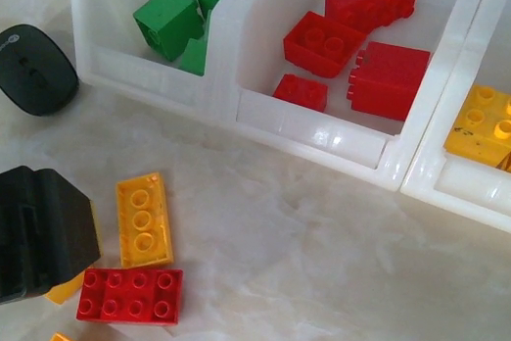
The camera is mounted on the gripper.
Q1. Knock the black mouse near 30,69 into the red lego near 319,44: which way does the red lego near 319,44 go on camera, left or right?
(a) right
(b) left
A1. a

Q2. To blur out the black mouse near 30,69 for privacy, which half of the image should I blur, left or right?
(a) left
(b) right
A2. a

